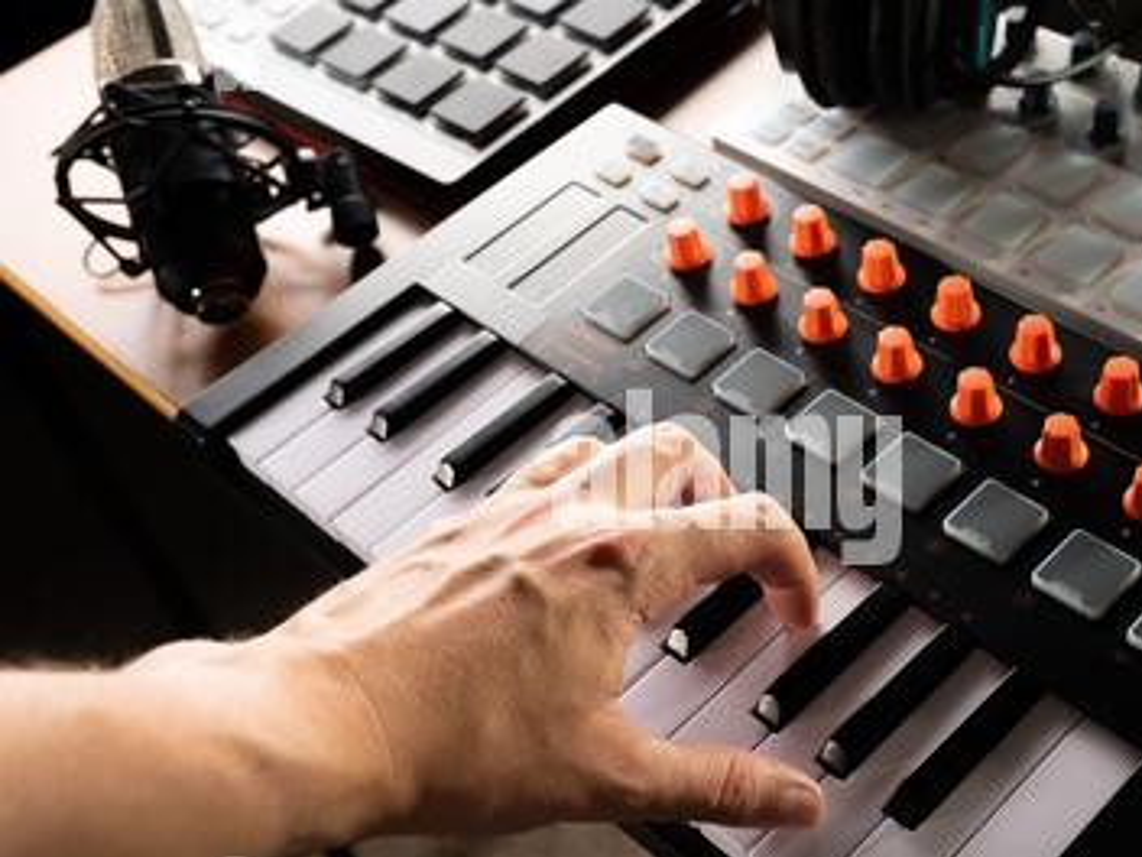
spatial distance the black piano key at (961, 751) to the white piano key at (1010, 852) (cm): 3
the surface at (978, 715)–the midi keyboard controller at (994, 478) distance (cm): 8
measured depth of the midi keyboard controller at (994, 478) (cm): 68
the black piano key at (961, 751) z distance from camera (cm): 62
the surface at (439, 469)–the surface at (465, 21) distance (cm): 22
the white piano key at (1010, 852) distance from lens (cm): 61
the surface at (439, 469) range from camera (cm): 71
